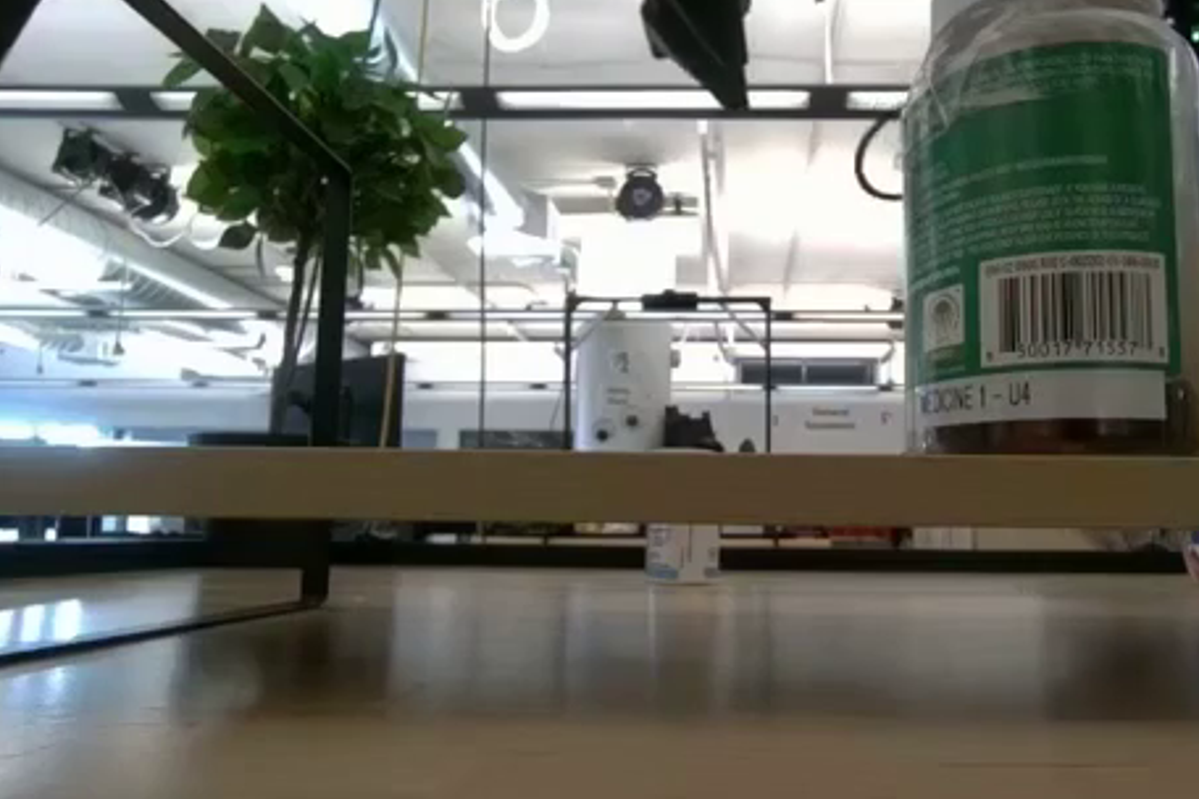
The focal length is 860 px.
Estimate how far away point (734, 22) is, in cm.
38.1
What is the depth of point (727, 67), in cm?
43.4
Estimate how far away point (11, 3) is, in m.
0.402
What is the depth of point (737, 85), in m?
0.432
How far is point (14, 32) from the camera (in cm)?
40.9
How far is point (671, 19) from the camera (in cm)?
44.2
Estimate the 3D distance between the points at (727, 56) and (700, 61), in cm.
5.7
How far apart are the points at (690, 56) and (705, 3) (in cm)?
5.8
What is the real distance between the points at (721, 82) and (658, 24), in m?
0.048
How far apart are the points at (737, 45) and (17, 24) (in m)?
0.345
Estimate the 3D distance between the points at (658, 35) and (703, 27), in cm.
7.9
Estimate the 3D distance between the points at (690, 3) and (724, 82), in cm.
5.7
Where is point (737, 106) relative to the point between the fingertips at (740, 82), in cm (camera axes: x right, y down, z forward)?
-0.1, 0.3, 2.1
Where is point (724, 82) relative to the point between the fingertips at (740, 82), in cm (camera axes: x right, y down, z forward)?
-0.8, -0.9, 2.3
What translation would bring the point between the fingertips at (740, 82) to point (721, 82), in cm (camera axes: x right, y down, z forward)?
-0.9, -0.9, 2.3
